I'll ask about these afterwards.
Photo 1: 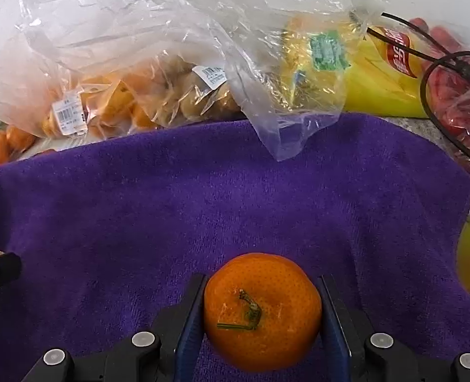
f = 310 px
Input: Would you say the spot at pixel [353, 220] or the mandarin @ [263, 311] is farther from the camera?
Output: spot at pixel [353, 220]
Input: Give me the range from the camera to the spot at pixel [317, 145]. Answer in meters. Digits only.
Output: 0.168
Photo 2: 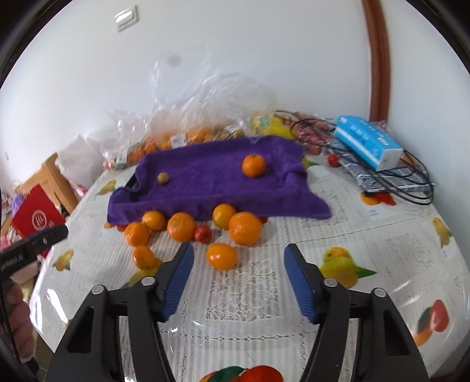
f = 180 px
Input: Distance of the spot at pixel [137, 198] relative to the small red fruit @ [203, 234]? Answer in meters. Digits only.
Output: 0.193
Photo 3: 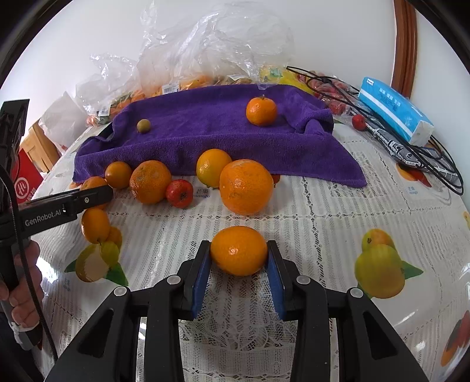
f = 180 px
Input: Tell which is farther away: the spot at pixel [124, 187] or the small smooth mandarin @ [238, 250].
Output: spot at pixel [124, 187]
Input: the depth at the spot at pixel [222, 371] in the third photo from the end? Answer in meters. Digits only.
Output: 0.123
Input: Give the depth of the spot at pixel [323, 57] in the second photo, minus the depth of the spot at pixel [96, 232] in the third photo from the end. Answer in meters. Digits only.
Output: 0.187
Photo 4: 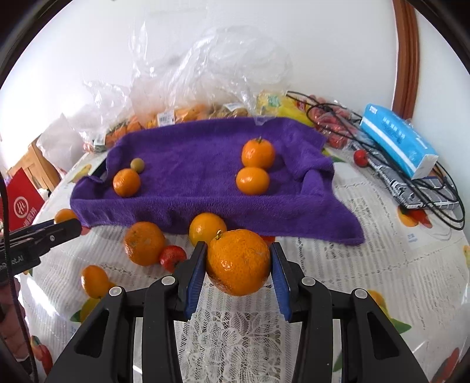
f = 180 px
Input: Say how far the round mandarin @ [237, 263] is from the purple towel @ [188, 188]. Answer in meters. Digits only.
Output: 0.150
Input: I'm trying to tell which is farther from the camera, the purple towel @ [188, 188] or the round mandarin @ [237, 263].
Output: purple towel
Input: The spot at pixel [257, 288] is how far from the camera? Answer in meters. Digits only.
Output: 0.099
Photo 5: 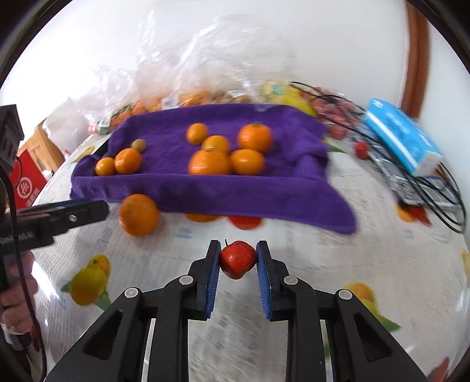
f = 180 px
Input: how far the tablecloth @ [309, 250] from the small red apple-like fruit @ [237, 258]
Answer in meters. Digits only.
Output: 0.074
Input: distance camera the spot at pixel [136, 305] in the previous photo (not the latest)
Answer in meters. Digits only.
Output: 0.062
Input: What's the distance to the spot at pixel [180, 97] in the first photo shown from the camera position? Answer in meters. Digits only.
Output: 0.236
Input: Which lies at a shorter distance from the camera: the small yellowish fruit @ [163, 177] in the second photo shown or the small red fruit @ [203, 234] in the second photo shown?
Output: small red fruit
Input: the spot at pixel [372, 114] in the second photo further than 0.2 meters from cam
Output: Yes
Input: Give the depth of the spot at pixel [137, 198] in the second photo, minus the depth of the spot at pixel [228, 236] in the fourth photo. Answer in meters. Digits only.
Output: 0.226
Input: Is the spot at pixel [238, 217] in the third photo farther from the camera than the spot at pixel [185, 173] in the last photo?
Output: No
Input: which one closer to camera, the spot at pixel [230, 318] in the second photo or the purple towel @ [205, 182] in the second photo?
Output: spot at pixel [230, 318] in the second photo
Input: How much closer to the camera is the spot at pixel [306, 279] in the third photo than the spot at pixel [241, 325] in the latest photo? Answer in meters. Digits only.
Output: 0.033
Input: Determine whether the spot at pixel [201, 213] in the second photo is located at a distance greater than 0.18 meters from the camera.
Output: Yes
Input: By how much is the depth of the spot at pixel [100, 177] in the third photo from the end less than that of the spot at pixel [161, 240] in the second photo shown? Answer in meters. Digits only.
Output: 0.097
